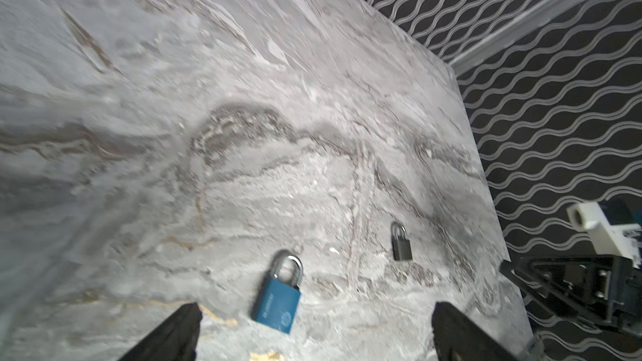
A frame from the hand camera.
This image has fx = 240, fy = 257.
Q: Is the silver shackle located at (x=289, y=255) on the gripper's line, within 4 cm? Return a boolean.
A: false
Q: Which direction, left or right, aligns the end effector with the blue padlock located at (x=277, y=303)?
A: left
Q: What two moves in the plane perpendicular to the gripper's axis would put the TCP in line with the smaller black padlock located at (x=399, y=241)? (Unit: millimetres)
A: right by 121; down by 144
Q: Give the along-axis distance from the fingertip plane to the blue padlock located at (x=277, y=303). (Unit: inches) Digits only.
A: 3.3
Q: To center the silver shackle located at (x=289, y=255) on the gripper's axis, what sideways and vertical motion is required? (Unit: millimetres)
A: left by 27; down by 85
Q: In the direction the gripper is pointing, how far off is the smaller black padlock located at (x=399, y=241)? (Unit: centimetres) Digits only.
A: 21.2
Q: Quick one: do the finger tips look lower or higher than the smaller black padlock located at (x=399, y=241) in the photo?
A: lower
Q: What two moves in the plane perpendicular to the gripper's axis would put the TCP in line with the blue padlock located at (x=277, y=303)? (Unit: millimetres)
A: left by 34; down by 100
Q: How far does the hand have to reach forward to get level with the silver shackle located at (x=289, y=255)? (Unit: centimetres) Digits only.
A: 12.5
